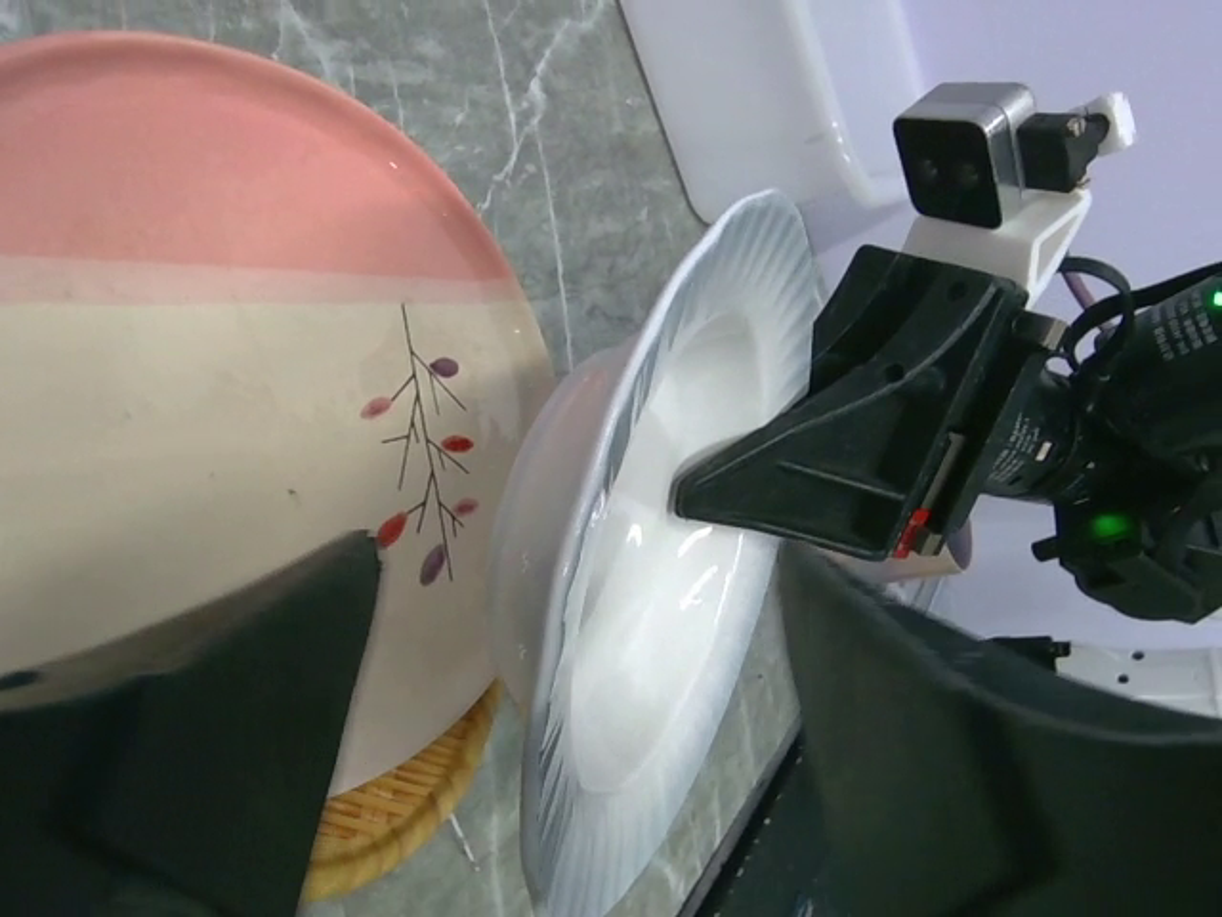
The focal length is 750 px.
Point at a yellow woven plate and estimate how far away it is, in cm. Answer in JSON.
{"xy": [384, 820], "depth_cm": 22.2}
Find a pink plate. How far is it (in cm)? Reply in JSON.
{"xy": [252, 291], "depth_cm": 20.9}
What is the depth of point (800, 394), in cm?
24.6
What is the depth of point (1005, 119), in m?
0.235
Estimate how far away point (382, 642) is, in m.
0.226
